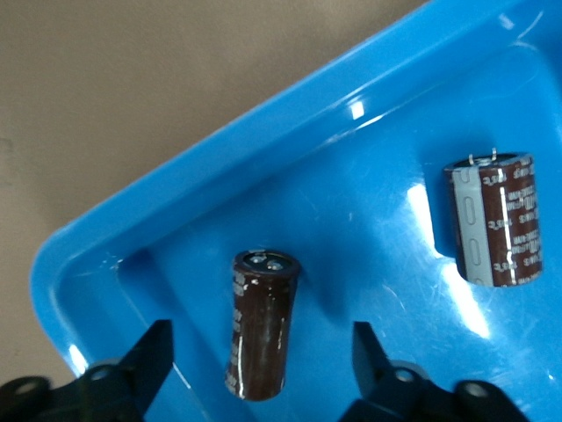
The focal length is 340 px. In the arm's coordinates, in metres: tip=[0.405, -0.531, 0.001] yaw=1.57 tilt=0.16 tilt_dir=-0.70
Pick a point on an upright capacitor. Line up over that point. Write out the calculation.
Upright capacitor: pixel (262, 323)
Where the gripper would land: (262, 343)
Gap right in the picture ≈ 0.004 m
Gap up in the picture ≈ 0.024 m
Picture right, in the arm's axes = (cos(yaw), sin(yaw)) = (cos(1.57), sin(1.57)) = (0.001, 1.000)
Picture up, in the arm's axes = (-sin(yaw), cos(yaw)) = (-1.000, 0.001)
Move = gap right × picture right + gap up × picture up = 0.004 × (0.001, 1.000) + 0.024 × (-1.000, 0.001) = (-0.024, 0.004) m
Target = tip + move = (0.405, -0.531) + (-0.024, 0.004) = (0.381, -0.527) m
Distance to move = √((-0.024)² + 0.004²) = 0.024 m
Lined up to begin with (within 0.02 m)? 0.024 ≥ 0.02, so no
